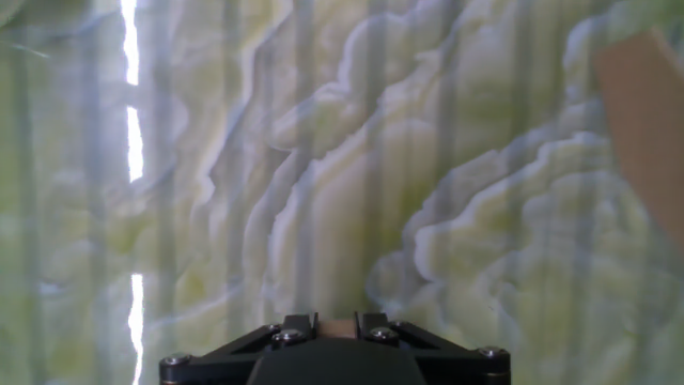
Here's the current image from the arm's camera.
The distance between the lens and the spot at pixel (159, 106) is 27.2 centimeters.
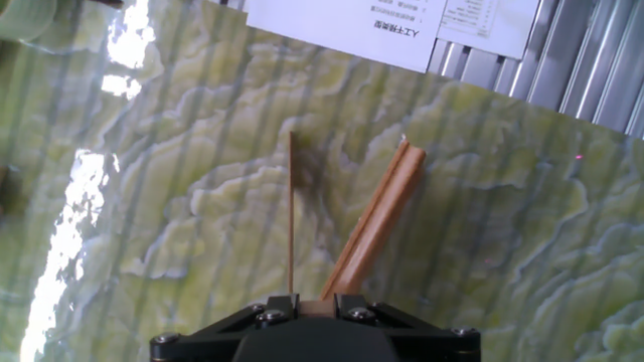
The distance between the lens and the spot at pixel (416, 198) is 53.2 centimeters.
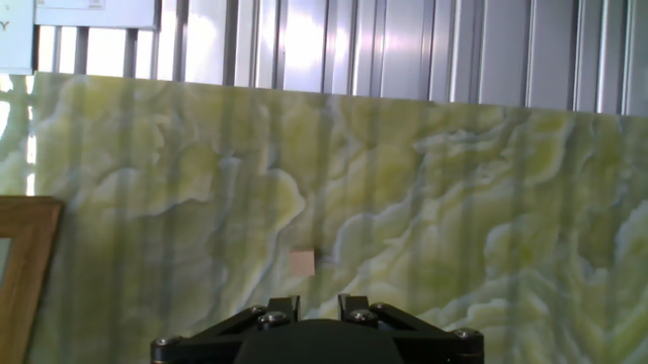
The distance between the lens and the spot at pixel (582, 125) is 37.6 centimeters.
